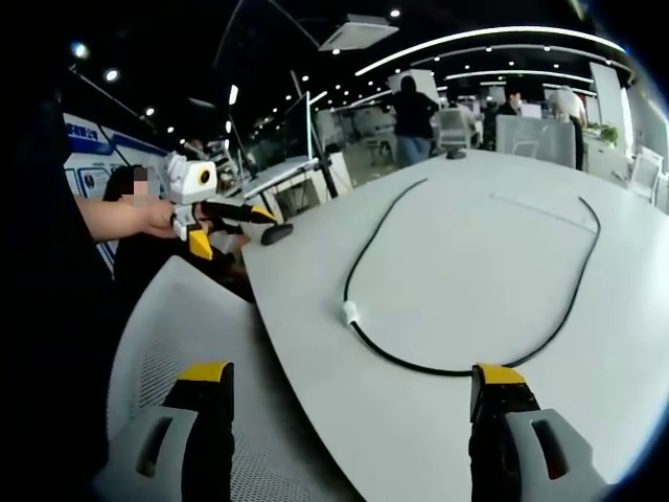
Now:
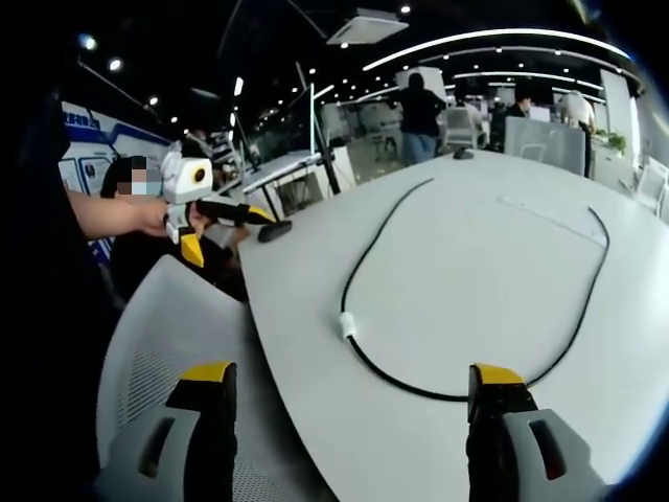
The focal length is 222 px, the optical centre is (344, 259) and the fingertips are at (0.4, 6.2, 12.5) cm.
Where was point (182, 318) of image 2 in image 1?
[191, 317]
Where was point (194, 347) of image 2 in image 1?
[203, 347]
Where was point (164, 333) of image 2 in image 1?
[173, 333]
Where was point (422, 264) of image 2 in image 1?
[418, 256]
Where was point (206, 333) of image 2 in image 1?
[215, 332]
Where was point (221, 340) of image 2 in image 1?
[228, 339]
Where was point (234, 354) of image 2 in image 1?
[242, 352]
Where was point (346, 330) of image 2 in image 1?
[349, 317]
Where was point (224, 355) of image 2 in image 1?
[229, 354]
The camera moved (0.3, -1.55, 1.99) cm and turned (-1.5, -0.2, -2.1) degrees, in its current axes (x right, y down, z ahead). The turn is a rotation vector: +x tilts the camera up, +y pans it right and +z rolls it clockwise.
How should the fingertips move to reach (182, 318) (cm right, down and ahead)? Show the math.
Same point in image 1: (191, 317)
Lens distortion: too large to triangulate
Depth ≈ 24.9 cm
Right of the camera ≈ -23.3 cm
Down from the camera ≈ 8.5 cm
From the fingertips = (right, down, depth) − fingertips = (-23.3, 8.5, 24.9) − (0.4, 6.2, 12.5) = (-23.7, 2.3, 12.4) cm
Between the fingers? no
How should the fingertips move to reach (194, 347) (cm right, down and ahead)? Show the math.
Same point in image 1: (203, 347)
Lens distortion: too large to triangulate
Depth ≈ 23.1 cm
Right of the camera ≈ -20.1 cm
Down from the camera ≈ 11.8 cm
From the fingertips = (right, down, depth) − fingertips = (-20.1, 11.8, 23.1) − (0.4, 6.2, 12.5) = (-20.5, 5.6, 10.6) cm
Between the fingers? no
